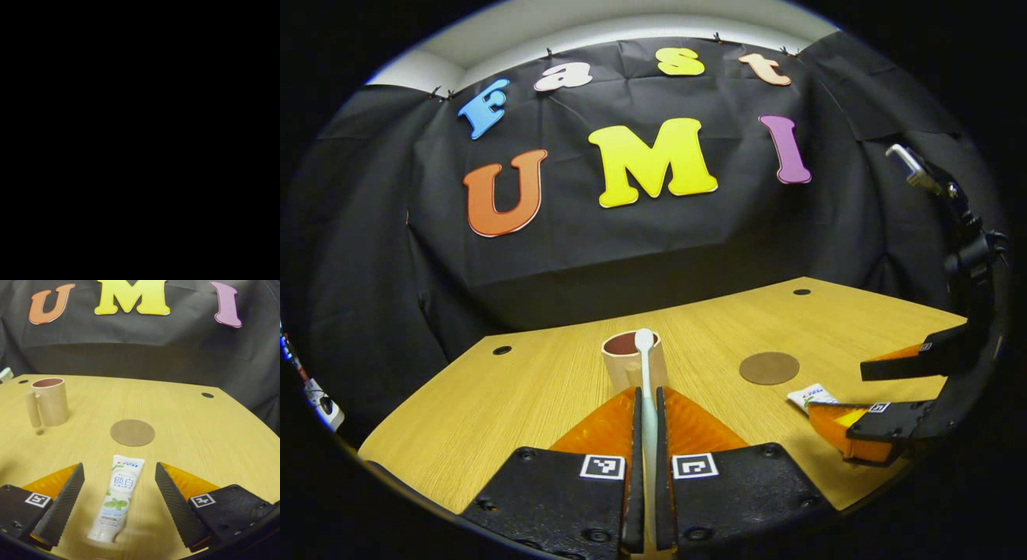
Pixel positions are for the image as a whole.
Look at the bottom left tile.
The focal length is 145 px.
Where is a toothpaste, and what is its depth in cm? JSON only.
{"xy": [117, 501], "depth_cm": 12.4}
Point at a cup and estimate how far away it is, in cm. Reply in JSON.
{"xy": [51, 401], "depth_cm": 26.4}
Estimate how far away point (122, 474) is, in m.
0.174
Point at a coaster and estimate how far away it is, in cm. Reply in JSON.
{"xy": [132, 432], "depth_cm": 29.0}
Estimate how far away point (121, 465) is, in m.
0.197
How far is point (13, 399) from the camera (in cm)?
39.8
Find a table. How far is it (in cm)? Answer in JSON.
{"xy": [220, 437], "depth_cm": 26.7}
